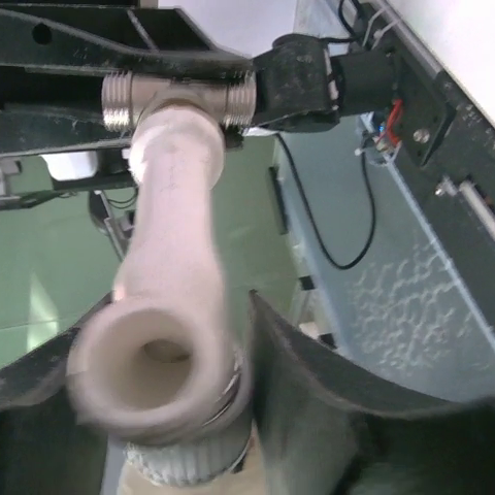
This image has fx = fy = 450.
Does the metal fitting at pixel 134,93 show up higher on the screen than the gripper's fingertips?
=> Yes.
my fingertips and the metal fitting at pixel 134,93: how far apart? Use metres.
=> 0.073 metres.
